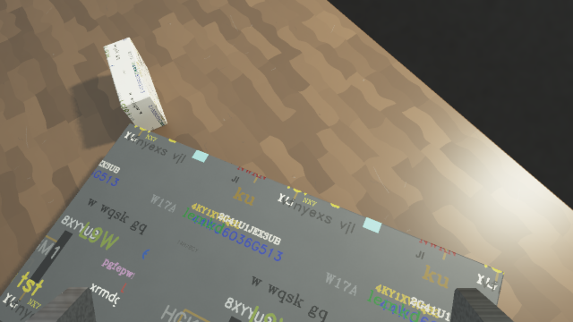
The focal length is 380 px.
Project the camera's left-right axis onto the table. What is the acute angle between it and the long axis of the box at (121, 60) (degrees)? Approximately 66 degrees.
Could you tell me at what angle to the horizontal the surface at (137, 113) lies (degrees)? Approximately 90 degrees.
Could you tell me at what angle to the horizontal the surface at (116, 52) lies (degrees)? Approximately 0 degrees.
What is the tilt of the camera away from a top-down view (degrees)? Approximately 28 degrees.
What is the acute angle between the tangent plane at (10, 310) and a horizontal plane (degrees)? Approximately 0 degrees.
